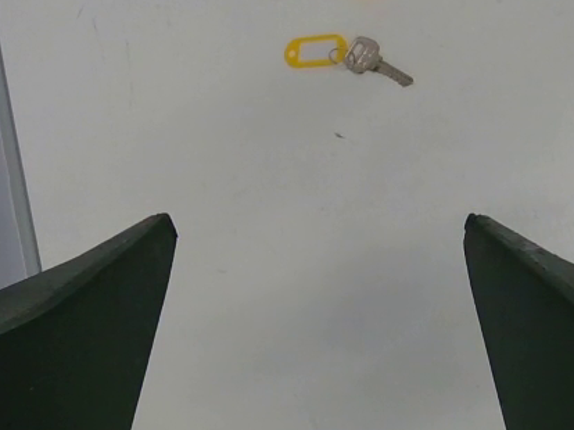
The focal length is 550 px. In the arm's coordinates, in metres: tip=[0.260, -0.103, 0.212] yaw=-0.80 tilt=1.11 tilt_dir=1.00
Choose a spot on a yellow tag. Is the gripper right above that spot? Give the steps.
Yellow tag: pixel (334, 54)
Spot straight below the gripper: (461, 241)
Offset right in the picture ≈ -0.081 m
Offset up in the picture ≈ 0.132 m
Picture right, in the arm's axes = (cos(yaw), sin(yaw)) = (cos(-0.80), sin(-0.80)) = (0.697, -0.717)
Picture up, in the arm's axes = (-sin(yaw), cos(yaw)) = (0.717, 0.697)
Move = offset right * picture right + offset up * picture up = -0.081 * (0.697, -0.717) + 0.132 * (0.717, 0.697) = (0.038, 0.150) m
Target = tip + move = (0.260, -0.103) + (0.038, 0.150) = (0.298, 0.047) m
Distance to move = sqrt(0.038^2 + 0.150^2) = 0.155 m
Lined up (within 0.02 m)? 0.155 >= 0.02, so no
